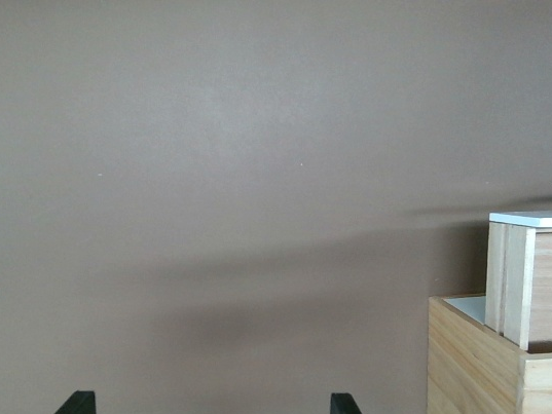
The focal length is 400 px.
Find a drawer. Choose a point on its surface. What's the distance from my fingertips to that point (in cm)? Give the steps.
Where the fingertips would meet: pixel (214, 401), depth ≈ 16.4 cm
Drawer: pixel (514, 278), depth ≈ 40.8 cm
Ahead = object depth − fingertip depth = 40.8 − 16.4 = 24.4 cm
Right of the fingertips ≈ 29.4 cm
Down from the fingertips ≈ -3.3 cm
Distance = √(ahead² + right² + down²) = √(24.4² + 29.4² + (-3.3)²) = 38.3 cm
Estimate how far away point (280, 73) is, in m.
0.517
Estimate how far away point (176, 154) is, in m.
0.538
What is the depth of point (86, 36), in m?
0.509
